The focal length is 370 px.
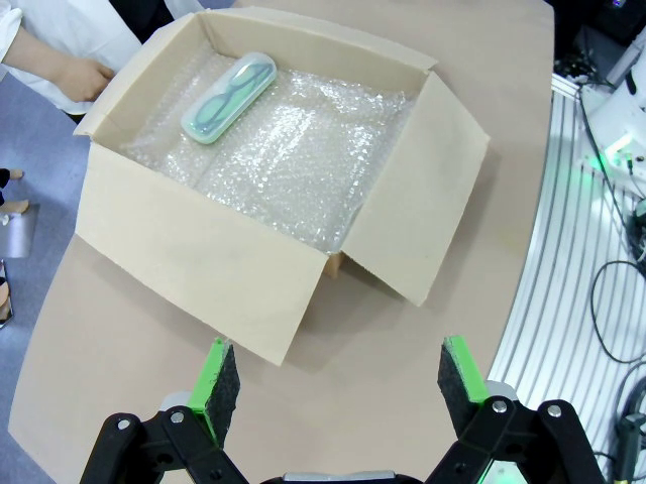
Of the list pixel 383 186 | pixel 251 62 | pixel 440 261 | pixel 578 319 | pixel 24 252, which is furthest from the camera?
pixel 24 252

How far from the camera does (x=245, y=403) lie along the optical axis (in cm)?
39.1

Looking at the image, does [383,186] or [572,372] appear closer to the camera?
[383,186]

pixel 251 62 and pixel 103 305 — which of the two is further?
pixel 251 62

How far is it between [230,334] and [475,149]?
35.9cm

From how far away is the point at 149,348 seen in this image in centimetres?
41.2

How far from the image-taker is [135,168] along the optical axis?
1.214ft

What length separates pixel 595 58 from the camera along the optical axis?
4.682 feet

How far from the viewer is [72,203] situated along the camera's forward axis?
149.1 centimetres

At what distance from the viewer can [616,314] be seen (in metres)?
0.518

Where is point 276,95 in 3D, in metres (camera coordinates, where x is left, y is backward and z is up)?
(0.067, -0.490, 0.218)

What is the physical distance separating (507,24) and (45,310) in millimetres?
926

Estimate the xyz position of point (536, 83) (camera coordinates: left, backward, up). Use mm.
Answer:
(-357, -495, 275)

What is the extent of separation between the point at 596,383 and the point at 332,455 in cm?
48.6

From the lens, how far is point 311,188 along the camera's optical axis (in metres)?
0.447

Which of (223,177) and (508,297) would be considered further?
(223,177)

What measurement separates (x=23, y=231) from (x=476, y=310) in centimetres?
206.2

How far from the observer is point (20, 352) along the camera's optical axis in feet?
4.256

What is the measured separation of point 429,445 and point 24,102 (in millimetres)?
2847

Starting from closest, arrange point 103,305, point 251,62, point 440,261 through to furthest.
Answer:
point 440,261 → point 103,305 → point 251,62

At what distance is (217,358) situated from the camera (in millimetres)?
117

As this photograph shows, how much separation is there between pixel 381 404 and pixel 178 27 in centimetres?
57.8

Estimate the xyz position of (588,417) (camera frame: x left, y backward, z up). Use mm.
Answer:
(-466, -468, -299)
